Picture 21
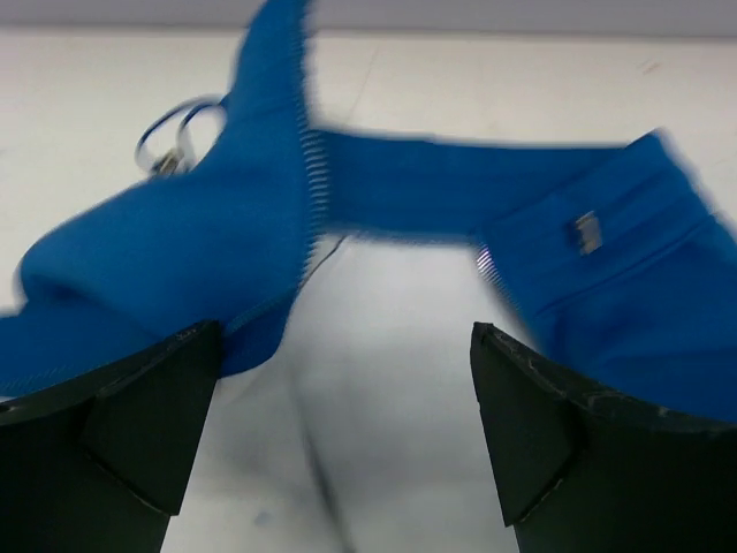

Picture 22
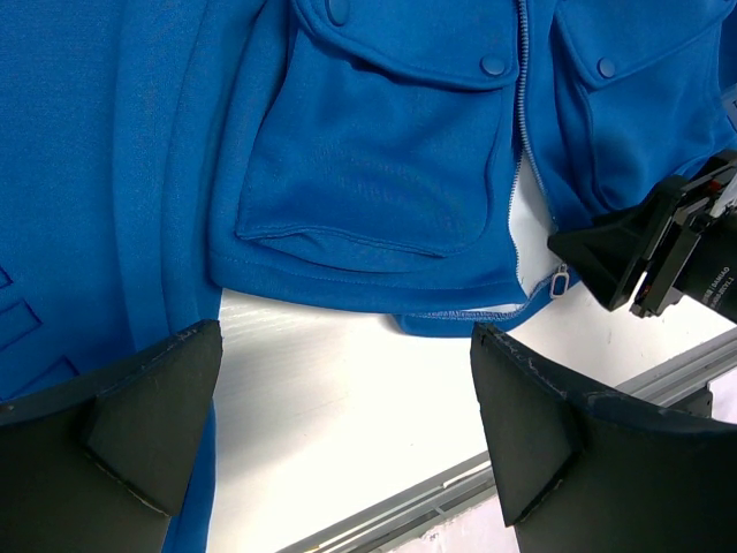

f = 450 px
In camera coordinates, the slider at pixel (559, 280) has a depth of 38.3cm.
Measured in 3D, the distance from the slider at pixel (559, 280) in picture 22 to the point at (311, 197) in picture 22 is 24.6cm.
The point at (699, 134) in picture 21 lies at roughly 32.5cm from the camera.
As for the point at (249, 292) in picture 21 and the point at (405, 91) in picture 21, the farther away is the point at (405, 91) in picture 21.
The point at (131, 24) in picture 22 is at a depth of 18.0cm.
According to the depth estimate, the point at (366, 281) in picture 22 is 25.6cm from the camera.
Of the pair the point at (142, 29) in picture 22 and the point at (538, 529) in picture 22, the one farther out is the point at (142, 29) in picture 22.
